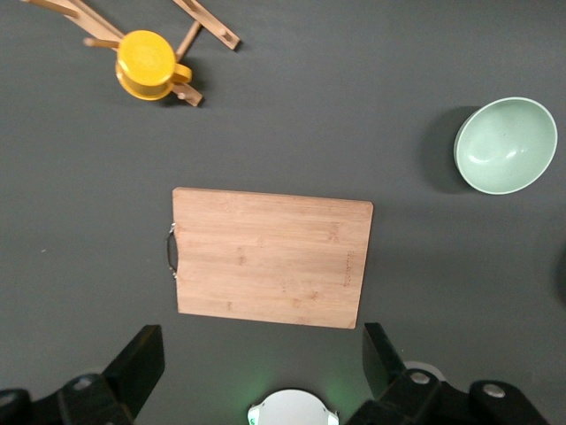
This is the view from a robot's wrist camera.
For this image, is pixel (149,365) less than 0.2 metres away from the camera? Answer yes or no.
yes

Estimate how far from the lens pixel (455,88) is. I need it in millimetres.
That's 507 millimetres.

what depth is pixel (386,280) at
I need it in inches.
About 23.8 inches.

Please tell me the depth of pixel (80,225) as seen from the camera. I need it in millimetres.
Pixel (80,225) sits about 614 millimetres away.

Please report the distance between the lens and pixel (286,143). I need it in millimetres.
That's 547 millimetres.

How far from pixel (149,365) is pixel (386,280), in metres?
My estimate is 0.524 metres.

